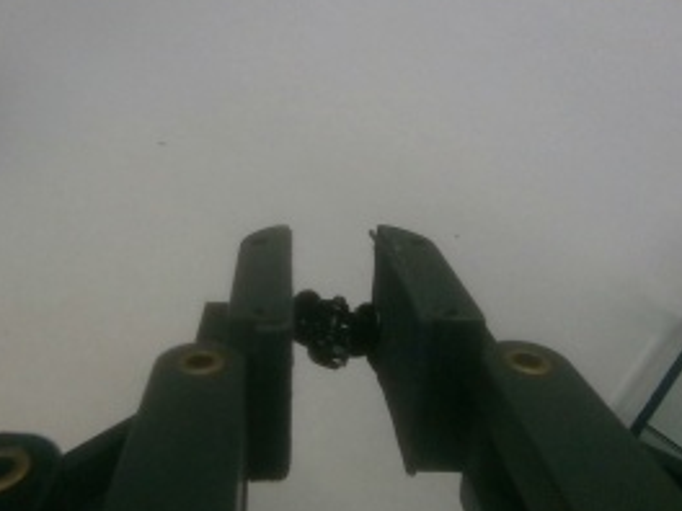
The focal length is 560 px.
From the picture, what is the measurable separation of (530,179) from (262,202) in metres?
0.112

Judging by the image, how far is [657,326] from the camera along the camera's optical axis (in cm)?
20.2

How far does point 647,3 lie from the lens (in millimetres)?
326

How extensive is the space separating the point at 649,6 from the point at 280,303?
13.34 inches

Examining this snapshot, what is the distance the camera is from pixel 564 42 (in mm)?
302

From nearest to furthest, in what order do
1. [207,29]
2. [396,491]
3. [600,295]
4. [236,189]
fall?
1. [396,491]
2. [600,295]
3. [236,189]
4. [207,29]

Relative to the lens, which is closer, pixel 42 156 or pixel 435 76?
pixel 42 156

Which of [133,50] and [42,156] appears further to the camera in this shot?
[133,50]

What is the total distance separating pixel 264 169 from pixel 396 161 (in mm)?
57

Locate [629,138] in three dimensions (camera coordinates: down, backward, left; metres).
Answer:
(-0.052, -0.259, -0.126)

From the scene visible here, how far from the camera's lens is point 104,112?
0.860ft

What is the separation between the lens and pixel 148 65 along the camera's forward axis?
0.284m

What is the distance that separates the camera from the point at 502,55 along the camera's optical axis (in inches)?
11.57

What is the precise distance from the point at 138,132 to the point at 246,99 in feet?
0.179

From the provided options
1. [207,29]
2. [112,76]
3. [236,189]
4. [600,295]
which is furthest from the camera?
[207,29]

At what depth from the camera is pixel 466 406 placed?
3.04 inches

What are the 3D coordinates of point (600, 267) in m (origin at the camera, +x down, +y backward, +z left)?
(0.004, -0.216, -0.094)

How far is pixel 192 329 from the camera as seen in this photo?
0.193m

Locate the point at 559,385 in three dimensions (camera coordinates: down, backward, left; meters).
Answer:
(0.015, -0.068, -0.025)

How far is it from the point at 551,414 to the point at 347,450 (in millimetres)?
118

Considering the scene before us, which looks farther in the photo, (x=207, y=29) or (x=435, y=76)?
(x=207, y=29)

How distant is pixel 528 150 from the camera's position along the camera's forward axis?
252 mm

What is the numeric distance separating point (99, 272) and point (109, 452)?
0.158 metres
